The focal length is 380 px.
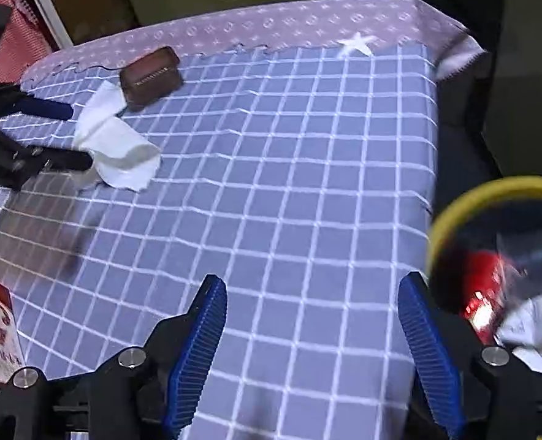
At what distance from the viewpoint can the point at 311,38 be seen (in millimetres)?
376

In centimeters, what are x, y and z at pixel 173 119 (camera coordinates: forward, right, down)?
(36.3, -10.0, -9.9)

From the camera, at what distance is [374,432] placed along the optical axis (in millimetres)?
173

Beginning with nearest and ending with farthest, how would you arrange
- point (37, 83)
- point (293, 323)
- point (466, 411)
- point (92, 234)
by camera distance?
point (466, 411), point (293, 323), point (92, 234), point (37, 83)

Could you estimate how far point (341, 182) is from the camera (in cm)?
26.9

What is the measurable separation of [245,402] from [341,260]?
10.6cm

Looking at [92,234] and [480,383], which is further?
[92,234]

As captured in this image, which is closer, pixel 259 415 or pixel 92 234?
pixel 259 415

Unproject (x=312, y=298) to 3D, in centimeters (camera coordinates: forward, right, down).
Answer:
(22.6, 2.5, 4.8)

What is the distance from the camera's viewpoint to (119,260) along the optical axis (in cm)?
27.9

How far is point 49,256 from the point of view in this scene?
30.1cm

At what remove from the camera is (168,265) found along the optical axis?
0.265 metres

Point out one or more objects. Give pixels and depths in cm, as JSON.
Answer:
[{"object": "towel", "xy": [118, 144], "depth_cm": 33.0}, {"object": "tablecloth", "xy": [287, 168], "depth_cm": 28.8}, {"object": "brown tray", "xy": [149, 76], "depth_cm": 37.7}]

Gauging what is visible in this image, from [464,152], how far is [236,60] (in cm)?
95.6

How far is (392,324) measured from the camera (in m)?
0.204

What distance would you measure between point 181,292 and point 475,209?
0.784 feet

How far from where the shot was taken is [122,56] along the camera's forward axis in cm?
46.0

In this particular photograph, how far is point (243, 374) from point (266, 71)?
0.293 m
